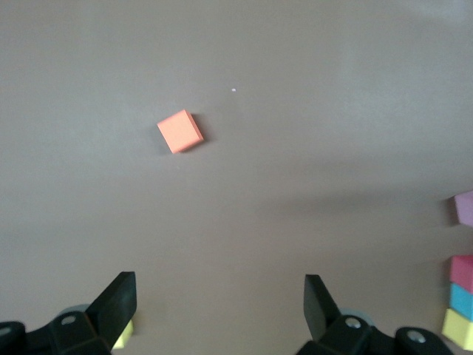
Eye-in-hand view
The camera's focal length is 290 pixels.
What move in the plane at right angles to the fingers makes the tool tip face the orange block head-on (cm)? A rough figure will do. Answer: left 10 cm; up 12 cm
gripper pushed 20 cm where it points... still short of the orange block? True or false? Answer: true
